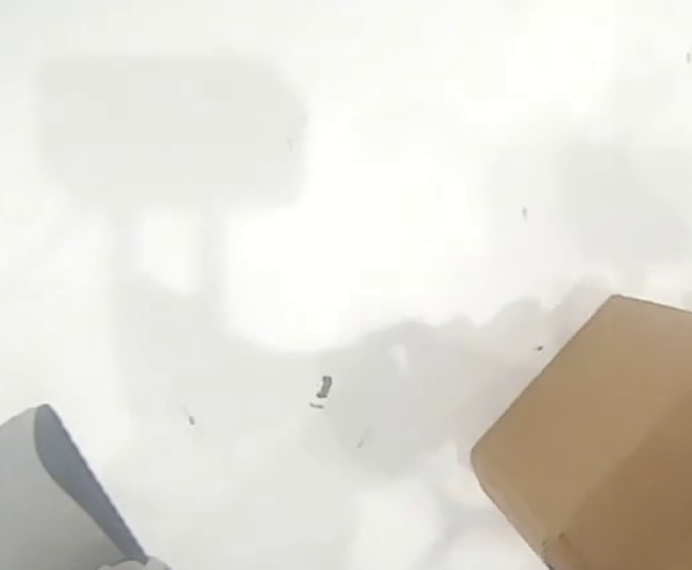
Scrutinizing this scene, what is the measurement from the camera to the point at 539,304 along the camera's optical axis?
0.725ft

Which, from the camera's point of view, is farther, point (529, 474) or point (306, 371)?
point (306, 371)

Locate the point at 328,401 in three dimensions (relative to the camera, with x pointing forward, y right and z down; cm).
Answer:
(22.0, -0.6, 4.0)

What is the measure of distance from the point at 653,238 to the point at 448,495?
122mm

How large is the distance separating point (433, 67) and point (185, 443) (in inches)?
5.77

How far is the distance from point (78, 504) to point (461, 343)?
154 millimetres

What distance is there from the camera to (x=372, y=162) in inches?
8.47

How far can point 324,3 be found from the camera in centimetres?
21.1

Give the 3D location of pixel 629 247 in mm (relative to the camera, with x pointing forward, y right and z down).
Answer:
(220, 102, -15)

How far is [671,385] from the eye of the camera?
0.539 feet

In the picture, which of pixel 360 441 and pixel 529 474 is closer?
pixel 529 474

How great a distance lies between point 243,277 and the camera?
21.6cm

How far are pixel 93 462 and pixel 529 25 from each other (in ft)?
0.659

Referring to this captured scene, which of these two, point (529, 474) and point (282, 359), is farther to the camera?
point (282, 359)

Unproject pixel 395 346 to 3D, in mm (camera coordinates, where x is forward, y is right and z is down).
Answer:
(220, 17, 21)

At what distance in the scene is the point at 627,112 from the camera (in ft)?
0.711

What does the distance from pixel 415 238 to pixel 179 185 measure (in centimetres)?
7.4

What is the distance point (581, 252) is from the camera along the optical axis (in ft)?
0.721

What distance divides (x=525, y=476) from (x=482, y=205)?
0.302 ft

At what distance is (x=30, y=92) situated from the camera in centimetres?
21.1

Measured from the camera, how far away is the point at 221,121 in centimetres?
21.3
